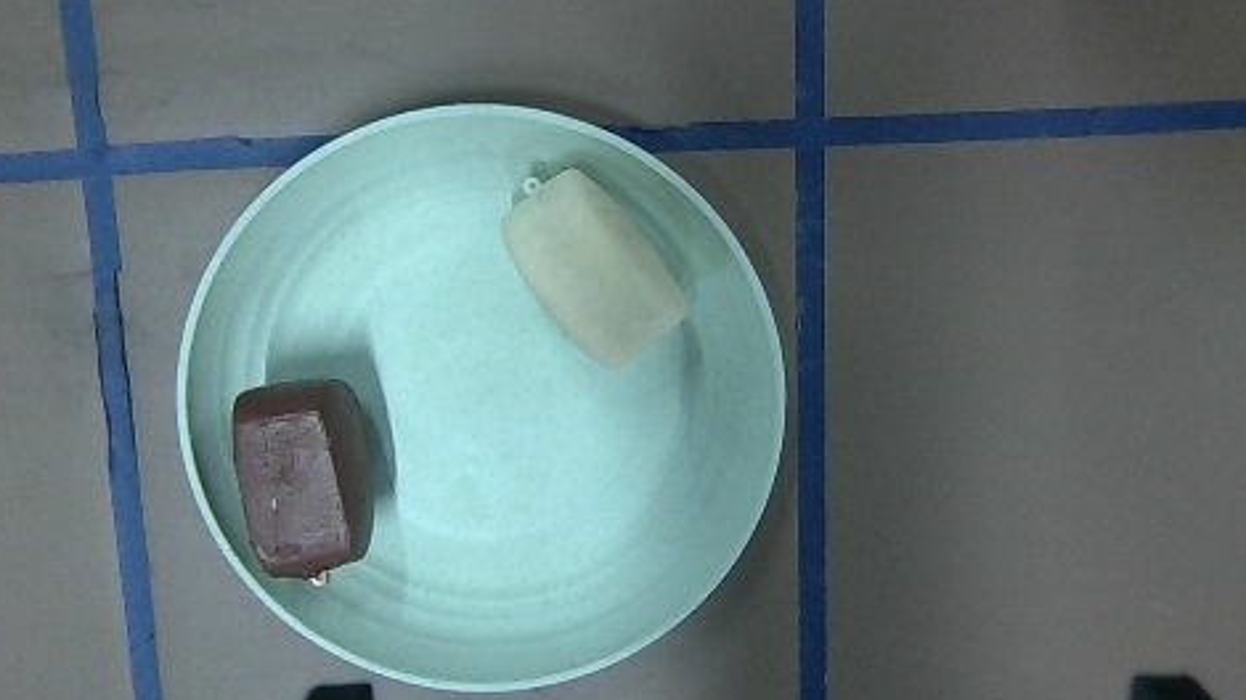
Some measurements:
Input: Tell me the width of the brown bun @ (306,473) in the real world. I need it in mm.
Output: The real-world width of the brown bun @ (306,473) is close to 43 mm.
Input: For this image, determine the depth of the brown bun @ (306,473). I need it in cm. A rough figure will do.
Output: Seen from the camera, the brown bun @ (306,473) lies at a depth of 39 cm.
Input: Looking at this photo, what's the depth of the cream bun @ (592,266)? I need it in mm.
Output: In this image, the depth of the cream bun @ (592,266) is roughly 390 mm.
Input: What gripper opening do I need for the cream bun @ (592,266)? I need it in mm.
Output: Measured across, the cream bun @ (592,266) comes to 41 mm.
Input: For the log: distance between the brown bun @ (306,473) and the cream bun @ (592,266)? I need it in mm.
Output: The distance from the brown bun @ (306,473) to the cream bun @ (592,266) is 111 mm.
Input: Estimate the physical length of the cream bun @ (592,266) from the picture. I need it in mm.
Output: The real-world length of the cream bun @ (592,266) comes to approximately 69 mm.
